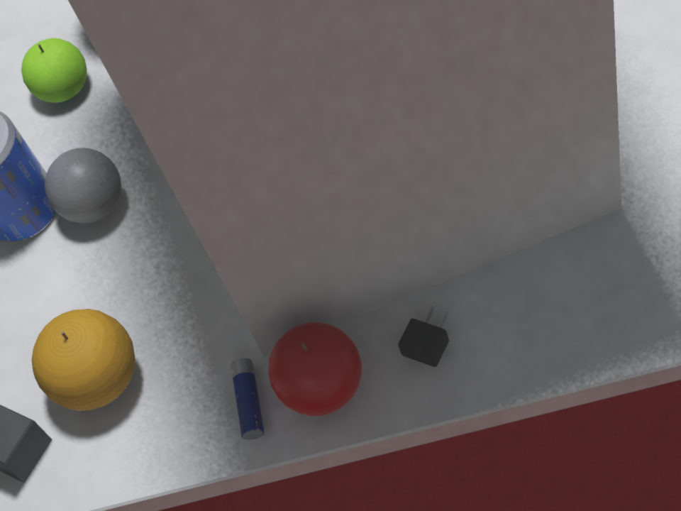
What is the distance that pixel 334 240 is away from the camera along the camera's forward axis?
102.7 cm

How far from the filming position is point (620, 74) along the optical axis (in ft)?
3.94

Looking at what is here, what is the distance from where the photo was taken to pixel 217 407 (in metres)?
1.11

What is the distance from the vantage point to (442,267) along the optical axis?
3.645 feet

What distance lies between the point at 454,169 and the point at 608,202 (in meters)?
0.18

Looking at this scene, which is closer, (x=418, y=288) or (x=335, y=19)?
(x=335, y=19)

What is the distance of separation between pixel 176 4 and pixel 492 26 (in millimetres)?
222

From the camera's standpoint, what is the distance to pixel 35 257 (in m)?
1.22

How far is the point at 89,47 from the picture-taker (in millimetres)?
1340

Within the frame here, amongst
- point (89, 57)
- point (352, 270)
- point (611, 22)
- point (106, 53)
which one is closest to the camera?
point (106, 53)

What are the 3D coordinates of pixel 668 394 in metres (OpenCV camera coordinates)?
(0.467, 0.197, 1.947)

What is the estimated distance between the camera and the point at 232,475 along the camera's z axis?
1.08 meters

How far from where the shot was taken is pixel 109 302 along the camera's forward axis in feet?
3.89

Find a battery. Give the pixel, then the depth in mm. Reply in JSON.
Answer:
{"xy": [247, 399], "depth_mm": 1090}

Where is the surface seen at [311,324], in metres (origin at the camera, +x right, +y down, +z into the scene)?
(-0.022, 0.054, 1.066)

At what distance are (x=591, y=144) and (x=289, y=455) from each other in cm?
33.7

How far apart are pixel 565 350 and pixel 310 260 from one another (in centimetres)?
21.6

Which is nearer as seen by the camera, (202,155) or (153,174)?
(202,155)
